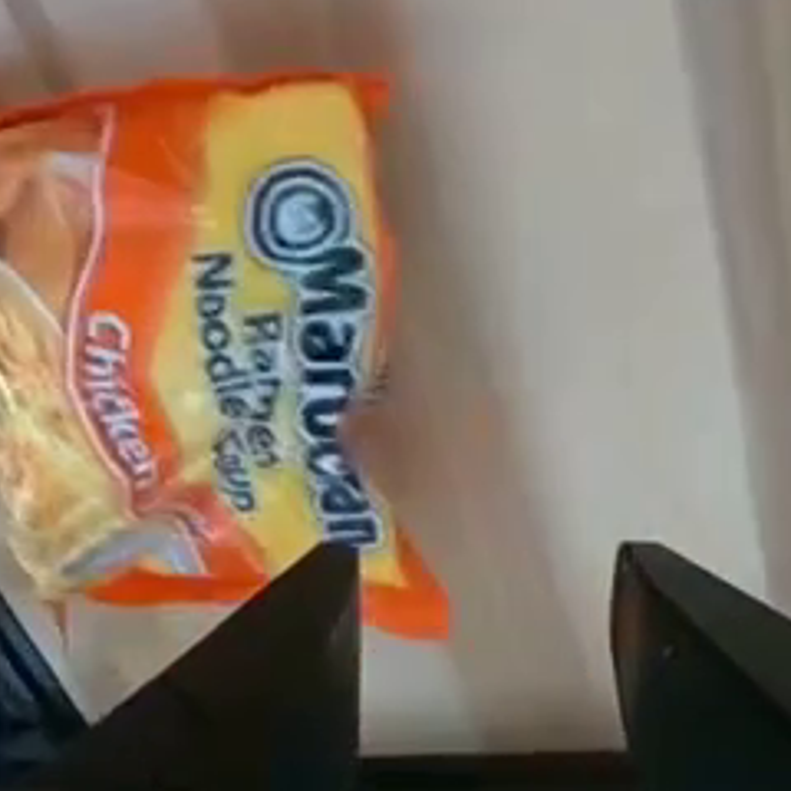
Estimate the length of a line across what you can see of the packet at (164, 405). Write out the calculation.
True span ~ 12.1 cm
Edges: (124, 90), (189, 600)
Span in pixels = sqrt((189 - 124)**2 + (600 - 90)**2) = 514 px
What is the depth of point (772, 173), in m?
0.207
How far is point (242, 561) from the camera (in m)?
0.251
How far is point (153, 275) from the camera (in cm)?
22.2
